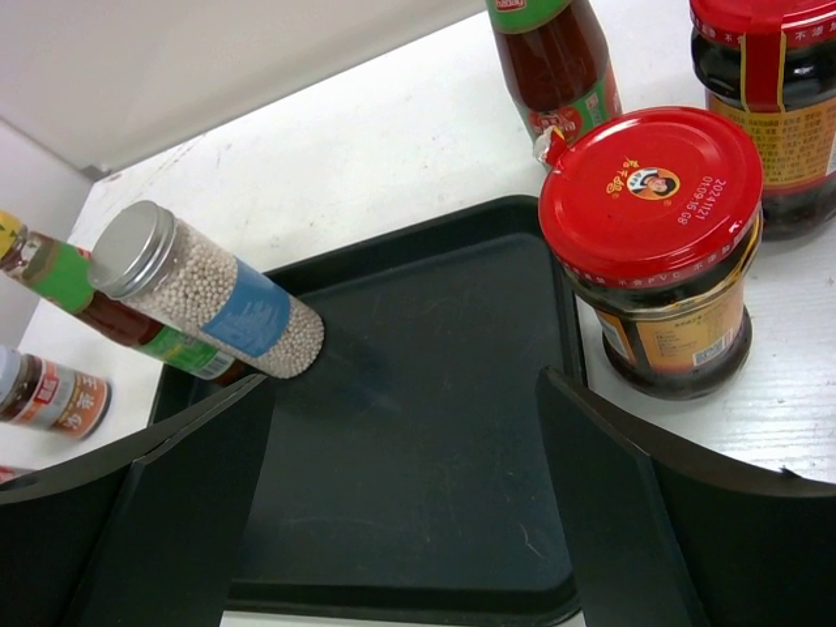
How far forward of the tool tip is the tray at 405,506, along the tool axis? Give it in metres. 0.026 m
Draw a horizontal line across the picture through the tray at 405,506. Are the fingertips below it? no
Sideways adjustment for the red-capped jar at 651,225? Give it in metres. right: 0.074 m
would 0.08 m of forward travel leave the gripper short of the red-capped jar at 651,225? no
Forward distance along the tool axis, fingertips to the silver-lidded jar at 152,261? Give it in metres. 0.118 m
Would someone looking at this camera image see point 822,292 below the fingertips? no
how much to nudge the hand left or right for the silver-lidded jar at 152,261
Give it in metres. left: 0.137 m
